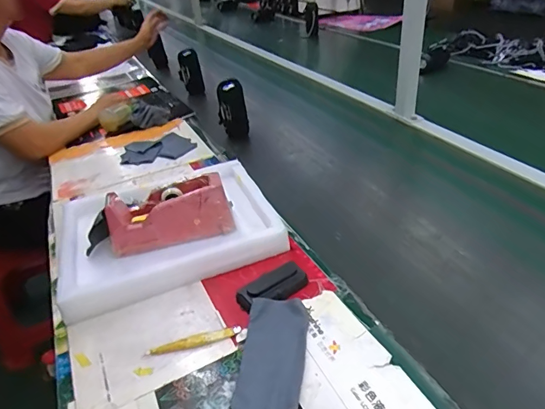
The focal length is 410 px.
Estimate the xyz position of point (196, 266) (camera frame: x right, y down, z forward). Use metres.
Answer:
(-0.120, 0.097, 0.655)

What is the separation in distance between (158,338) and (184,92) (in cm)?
111.7

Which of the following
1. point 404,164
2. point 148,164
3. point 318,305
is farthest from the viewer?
point 404,164

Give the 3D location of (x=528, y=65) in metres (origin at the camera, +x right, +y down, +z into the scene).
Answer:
(0.925, -0.502, 1.441)

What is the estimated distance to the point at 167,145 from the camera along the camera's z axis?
1.096 m

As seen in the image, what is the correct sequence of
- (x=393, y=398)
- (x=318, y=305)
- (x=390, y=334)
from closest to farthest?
(x=393, y=398)
(x=390, y=334)
(x=318, y=305)

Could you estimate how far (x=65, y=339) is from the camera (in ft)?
1.940

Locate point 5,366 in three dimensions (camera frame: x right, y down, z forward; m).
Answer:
(-1.016, 0.619, 1.615)

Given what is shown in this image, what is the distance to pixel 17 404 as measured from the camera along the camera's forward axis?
1.615 meters

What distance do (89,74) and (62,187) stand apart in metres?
0.864

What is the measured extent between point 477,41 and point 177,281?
1598 mm

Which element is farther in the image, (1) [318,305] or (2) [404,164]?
(2) [404,164]

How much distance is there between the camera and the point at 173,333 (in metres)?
0.578

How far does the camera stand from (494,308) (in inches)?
49.22

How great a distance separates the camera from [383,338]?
1.736ft

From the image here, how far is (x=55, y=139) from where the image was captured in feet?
3.914

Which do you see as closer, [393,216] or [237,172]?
[237,172]

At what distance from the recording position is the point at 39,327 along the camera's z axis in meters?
1.601

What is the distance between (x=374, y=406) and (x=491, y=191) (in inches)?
35.56

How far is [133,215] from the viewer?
0.712 metres

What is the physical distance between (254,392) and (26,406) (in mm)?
1557

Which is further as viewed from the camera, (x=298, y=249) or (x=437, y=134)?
(x=437, y=134)

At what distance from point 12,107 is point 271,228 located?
0.816 meters
